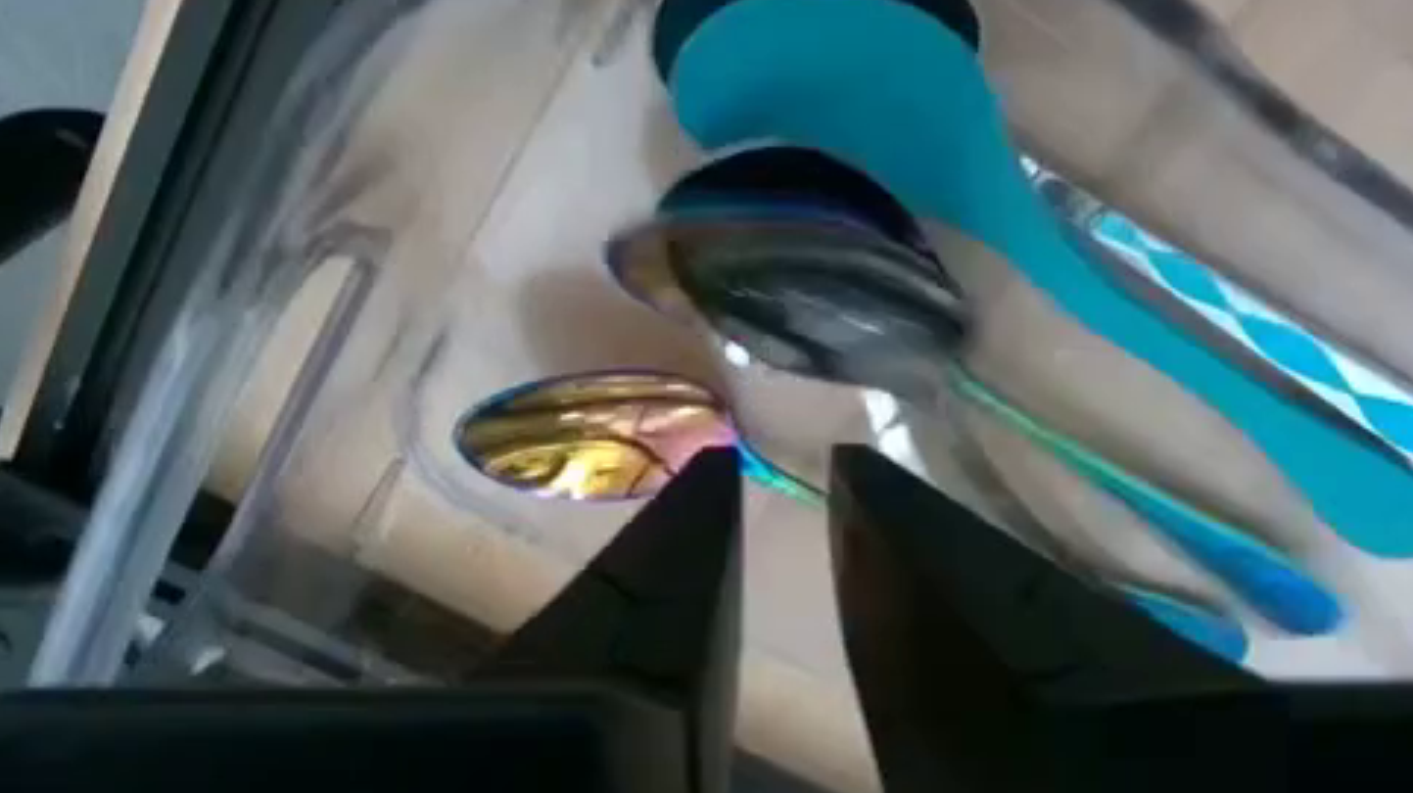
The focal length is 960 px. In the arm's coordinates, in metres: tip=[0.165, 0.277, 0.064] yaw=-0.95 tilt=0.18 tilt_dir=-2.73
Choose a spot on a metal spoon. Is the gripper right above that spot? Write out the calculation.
Metal spoon: at (812, 301)
Going straight down, the gripper lands at: (763, 301)
Gap right in the image ~ 0.008 m
Gap up in the image ~ -0.001 m
Image right, in the arm's axes = (cos(yaw), sin(yaw)) = (cos(-0.95), sin(-0.95)) = (0.582, -0.813)
Image up, in the arm's axes = (-sin(yaw), cos(yaw)) = (0.813, 0.582)
Move = gap right * image right + gap up * image up = 0.008 * (0.582, -0.813) + (-0.001) * (0.813, 0.582) = (0.004, -0.007) m
Target = tip + move = (0.165, 0.277) + (0.004, -0.007) = (0.169, 0.270) m
Length of the move = sqrt(0.004**2 + (-0.007)**2) = 0.008 m
Lined up (within 0.02 m)? 0.008 < 0.02, so yes
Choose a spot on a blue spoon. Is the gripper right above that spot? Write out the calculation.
Blue spoon: at (918, 95)
Going straight down, the gripper lands at: (763, 301)
Gap right in the image ~ 0.023 m
Gap up in the image ~ 0.028 m
Image right, in the arm's axes = (cos(yaw), sin(yaw)) = (cos(-0.95), sin(-0.95)) = (0.582, -0.813)
Image up, in the arm's axes = (-sin(yaw), cos(yaw)) = (0.813, 0.582)
Move = gap right * image right + gap up * image up = 0.023 * (0.582, -0.813) + 0.028 * (0.813, 0.582) = (0.036, -0.002) m
Target = tip + move = (0.165, 0.277) + (0.036, -0.002) = (0.201, 0.275) m
Length of the move = sqrt(0.036**2 + (-0.002)**2) = 0.036 m
Lined up (within 0.02 m)? 0.036 >= 0.02, so no
